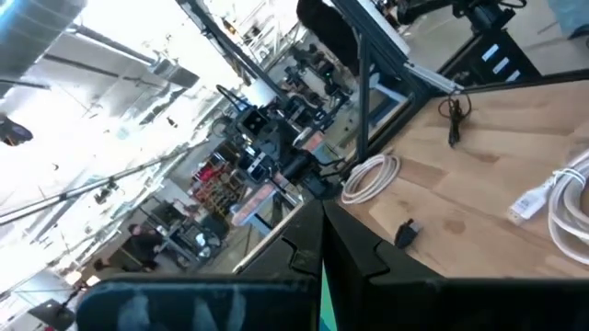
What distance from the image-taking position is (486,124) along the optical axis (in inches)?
18.68

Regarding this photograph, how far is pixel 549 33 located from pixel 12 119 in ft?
16.80

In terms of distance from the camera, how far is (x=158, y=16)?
3.50m

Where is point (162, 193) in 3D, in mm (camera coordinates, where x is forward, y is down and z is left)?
(4677, 399, 2115)

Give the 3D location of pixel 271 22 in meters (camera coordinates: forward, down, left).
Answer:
(4.273, -2.101, 0.370)

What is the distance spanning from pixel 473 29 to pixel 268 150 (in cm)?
64.6

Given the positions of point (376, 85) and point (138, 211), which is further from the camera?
point (138, 211)

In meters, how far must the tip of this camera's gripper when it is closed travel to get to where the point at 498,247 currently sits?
0.27

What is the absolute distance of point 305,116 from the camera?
64.8cm

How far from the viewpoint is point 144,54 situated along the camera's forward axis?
3.69m

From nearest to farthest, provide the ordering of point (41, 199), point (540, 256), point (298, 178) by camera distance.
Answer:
1. point (540, 256)
2. point (298, 178)
3. point (41, 199)

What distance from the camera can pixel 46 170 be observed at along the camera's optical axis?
12.824 ft

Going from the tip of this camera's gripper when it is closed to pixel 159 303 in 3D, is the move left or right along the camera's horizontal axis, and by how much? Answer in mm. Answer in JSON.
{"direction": "left", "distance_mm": 26}

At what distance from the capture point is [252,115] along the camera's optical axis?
634 millimetres

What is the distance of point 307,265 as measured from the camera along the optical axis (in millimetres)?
61

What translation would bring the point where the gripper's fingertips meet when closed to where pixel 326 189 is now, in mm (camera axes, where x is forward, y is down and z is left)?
(666, 37, -66)

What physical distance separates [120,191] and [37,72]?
2035mm

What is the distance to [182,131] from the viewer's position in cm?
468.2

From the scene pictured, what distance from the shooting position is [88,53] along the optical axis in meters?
3.37

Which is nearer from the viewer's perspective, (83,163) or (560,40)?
(560,40)

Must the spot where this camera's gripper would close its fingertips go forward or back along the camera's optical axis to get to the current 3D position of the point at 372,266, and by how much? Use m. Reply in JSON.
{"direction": "back", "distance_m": 0.048}

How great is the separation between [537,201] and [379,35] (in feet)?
1.83

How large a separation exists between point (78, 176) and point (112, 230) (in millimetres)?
969

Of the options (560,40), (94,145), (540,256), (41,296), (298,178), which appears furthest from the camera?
(94,145)

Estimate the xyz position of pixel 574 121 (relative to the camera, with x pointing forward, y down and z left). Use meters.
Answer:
(0.337, -0.053, -0.318)

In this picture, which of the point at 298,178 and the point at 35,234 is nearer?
the point at 298,178

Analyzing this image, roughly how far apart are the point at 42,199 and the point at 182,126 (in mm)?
2091
